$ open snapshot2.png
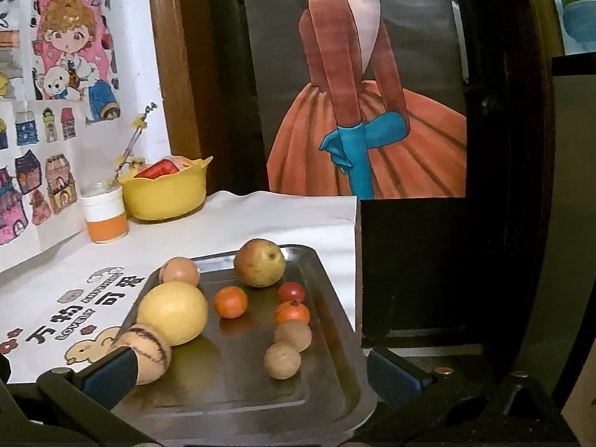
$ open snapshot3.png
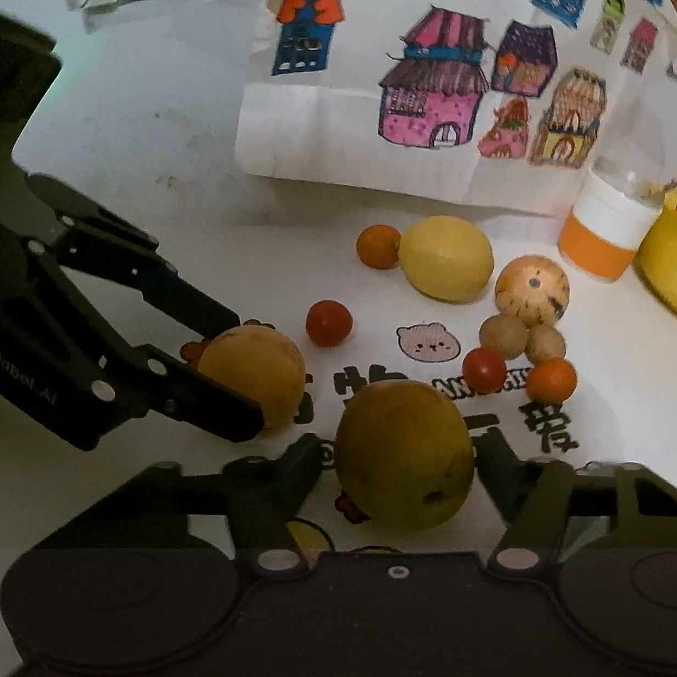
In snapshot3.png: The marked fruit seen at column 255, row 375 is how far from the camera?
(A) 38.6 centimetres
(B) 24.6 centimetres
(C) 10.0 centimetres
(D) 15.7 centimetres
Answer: D
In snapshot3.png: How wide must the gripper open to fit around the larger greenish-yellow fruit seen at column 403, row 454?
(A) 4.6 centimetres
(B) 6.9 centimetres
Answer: A
